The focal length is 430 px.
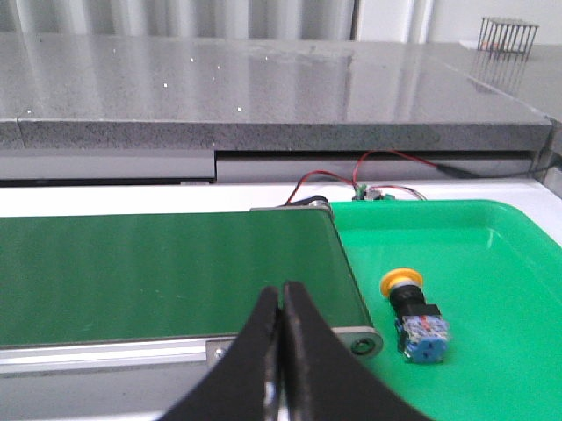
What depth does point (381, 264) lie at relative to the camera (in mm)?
415

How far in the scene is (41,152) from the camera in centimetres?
49.9

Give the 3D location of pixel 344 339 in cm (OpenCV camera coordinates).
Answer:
(3.8, 8.7, 26.9)

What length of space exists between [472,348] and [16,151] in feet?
1.671

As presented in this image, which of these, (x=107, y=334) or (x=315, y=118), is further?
(x=315, y=118)

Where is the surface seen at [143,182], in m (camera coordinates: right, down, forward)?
(-0.175, -0.023, 0.537)

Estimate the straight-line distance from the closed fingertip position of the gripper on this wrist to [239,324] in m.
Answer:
0.164

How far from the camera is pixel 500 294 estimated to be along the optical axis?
0.381 m

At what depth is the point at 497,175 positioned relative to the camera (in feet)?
1.877

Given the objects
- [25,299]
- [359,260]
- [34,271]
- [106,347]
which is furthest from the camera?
[359,260]

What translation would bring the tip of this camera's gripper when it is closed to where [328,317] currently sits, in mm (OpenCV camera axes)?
(28, 43, 161)

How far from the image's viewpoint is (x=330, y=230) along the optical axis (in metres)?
0.359

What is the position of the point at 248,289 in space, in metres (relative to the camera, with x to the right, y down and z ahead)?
(-0.025, 0.061, 0.298)

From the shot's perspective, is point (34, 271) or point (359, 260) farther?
point (359, 260)

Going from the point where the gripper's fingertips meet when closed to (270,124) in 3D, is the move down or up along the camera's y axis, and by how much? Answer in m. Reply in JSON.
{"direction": "up", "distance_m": 0.121}

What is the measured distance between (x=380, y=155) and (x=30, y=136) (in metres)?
0.406

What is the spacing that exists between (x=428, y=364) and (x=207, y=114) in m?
0.353

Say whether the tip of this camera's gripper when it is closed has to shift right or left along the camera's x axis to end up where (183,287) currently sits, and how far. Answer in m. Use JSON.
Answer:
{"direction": "left", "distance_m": 0.071}

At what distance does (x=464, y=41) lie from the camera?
3.398 ft

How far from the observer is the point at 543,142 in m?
0.544

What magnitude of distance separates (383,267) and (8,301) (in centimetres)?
30.3

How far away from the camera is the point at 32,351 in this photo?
0.255 m

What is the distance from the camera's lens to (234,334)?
0.869 ft

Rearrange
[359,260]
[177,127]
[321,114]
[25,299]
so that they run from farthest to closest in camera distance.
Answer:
[321,114], [177,127], [359,260], [25,299]

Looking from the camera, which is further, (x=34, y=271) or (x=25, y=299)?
(x=34, y=271)

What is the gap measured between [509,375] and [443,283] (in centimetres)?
9.9

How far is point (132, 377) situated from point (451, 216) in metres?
0.344
